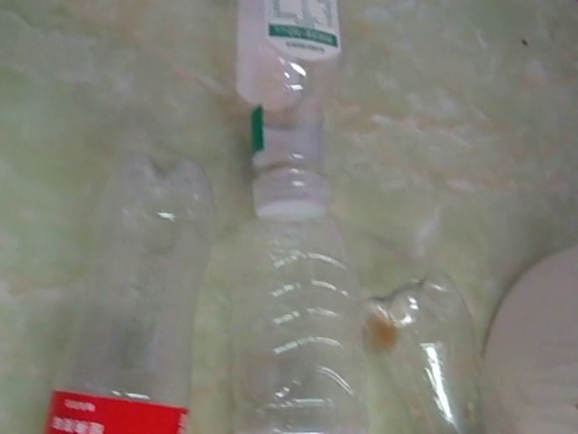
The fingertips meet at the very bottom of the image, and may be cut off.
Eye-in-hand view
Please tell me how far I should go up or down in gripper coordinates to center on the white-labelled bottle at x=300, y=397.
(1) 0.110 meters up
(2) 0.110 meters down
(2) 0.110 meters down
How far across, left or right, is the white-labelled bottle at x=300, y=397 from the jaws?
0.016 meters right
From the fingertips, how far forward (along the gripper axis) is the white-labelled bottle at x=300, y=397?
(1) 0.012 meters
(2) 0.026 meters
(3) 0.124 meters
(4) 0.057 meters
(3) 0.124 meters
